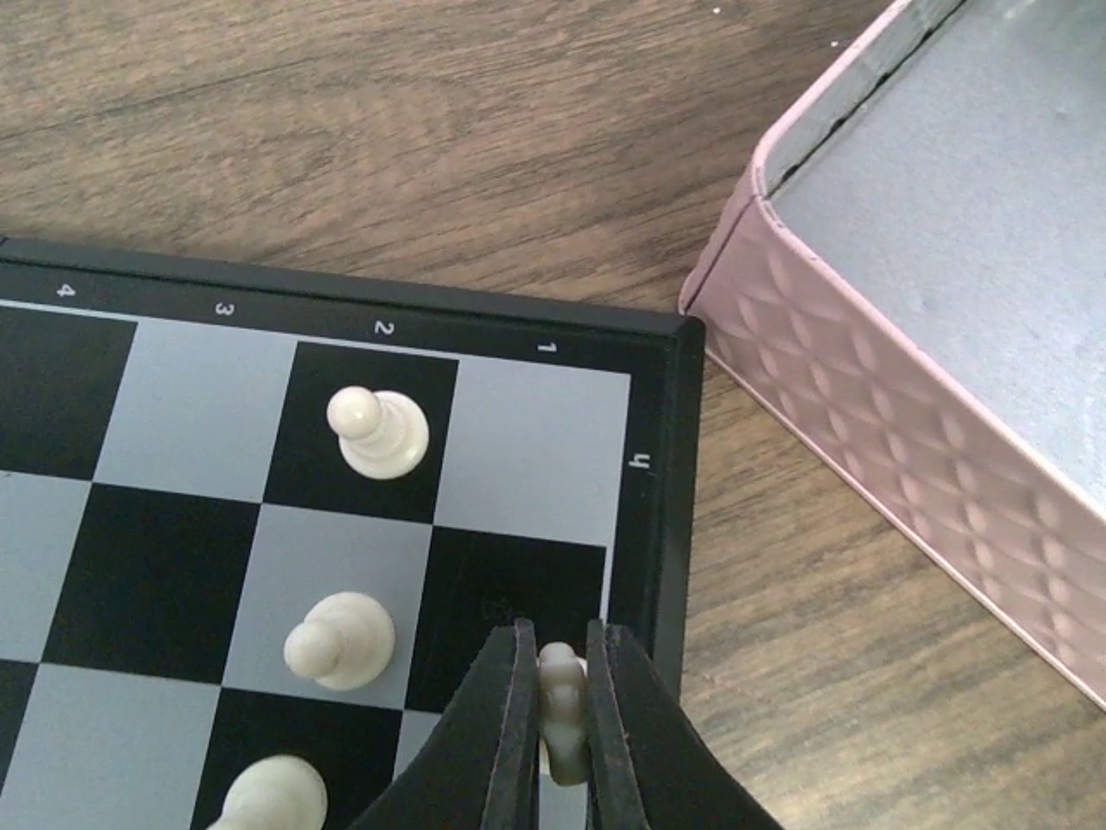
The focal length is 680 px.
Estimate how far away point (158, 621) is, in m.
0.117
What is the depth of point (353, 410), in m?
0.103
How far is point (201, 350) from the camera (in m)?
0.129
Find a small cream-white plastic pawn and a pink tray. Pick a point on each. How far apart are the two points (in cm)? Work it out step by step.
Small cream-white plastic pawn: pixel (279, 794), depth ≈ 10.5 cm
Pink tray: pixel (896, 284), depth ≈ 15.0 cm
Offset in the image plane ≈ 14.9 cm
Depth offset = 15.0 − 10.5 = 4.5 cm
Distance = √(offset in the image plane² + depth offset²) = √(14.9² + 4.5²) = 15.6 cm
